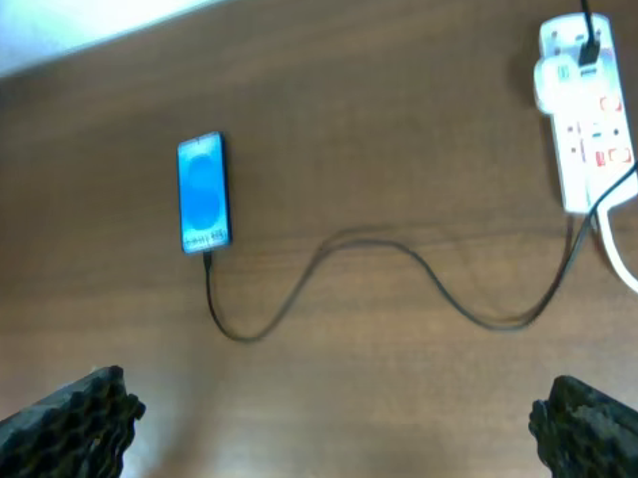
TCP delta to the white plug block: Right 22.4 cm; up 2.1 cm; forward 36.5 cm
